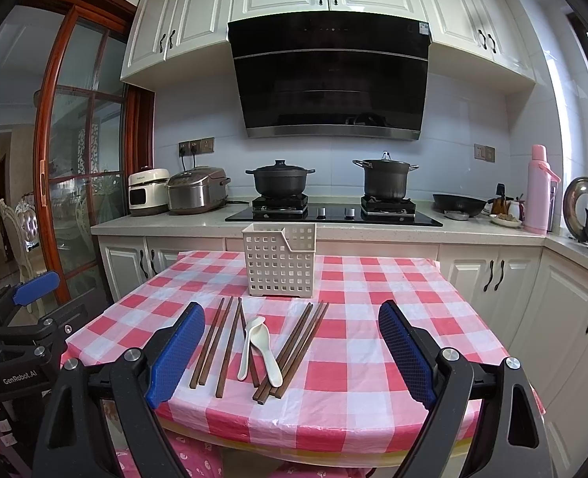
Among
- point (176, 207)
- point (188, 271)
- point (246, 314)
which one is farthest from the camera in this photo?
point (176, 207)

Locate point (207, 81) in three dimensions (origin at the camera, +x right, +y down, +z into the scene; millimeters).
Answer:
(-533, -982, 1209)

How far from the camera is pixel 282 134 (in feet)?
3.84

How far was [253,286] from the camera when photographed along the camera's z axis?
0.52 metres

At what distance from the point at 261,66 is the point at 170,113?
0.78 meters

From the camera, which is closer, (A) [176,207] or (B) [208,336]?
(B) [208,336]

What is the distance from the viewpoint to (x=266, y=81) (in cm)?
96.5

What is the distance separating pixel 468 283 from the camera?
738 mm

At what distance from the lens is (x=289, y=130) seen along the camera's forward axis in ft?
3.77

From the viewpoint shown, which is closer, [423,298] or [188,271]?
[423,298]

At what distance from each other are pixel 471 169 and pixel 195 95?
175.3 cm

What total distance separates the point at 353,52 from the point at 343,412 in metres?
1.20

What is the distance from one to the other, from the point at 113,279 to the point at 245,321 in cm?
101.3

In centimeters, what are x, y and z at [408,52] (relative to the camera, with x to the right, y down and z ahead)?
(51.1, -82.9, 75.2)

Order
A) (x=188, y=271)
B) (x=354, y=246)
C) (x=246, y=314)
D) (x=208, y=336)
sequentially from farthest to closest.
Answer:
(x=354, y=246) → (x=188, y=271) → (x=246, y=314) → (x=208, y=336)

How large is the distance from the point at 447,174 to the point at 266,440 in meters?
1.46

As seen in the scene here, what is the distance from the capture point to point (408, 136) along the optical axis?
1071 mm

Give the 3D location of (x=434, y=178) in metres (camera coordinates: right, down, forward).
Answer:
(0.800, -0.346, 1.188)

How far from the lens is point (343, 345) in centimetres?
35.4

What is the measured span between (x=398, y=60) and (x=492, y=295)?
1.09 m

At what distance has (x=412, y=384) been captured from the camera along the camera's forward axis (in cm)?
7.3

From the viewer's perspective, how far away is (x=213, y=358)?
324 millimetres

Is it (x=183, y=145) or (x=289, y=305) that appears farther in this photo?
(x=183, y=145)
